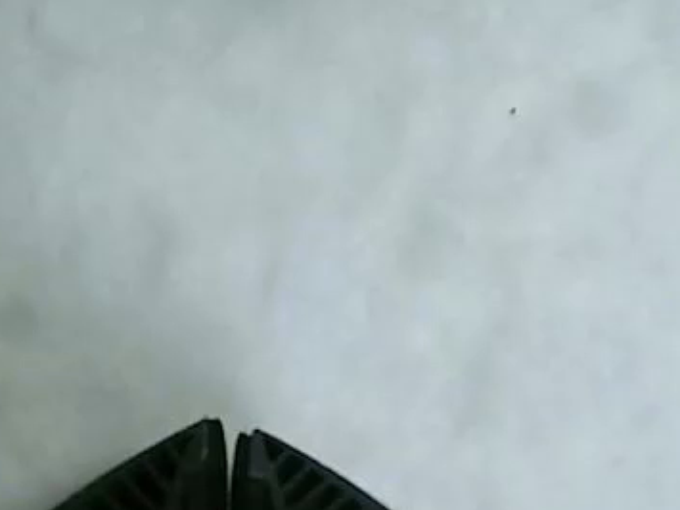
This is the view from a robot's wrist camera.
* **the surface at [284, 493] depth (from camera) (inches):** 4.3
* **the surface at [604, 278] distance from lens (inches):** 5.7
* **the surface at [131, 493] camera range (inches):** 4.3
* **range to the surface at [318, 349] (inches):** 5.4
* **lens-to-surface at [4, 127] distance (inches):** 5.3
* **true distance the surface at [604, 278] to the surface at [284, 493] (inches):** 2.6
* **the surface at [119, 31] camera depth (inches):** 5.5
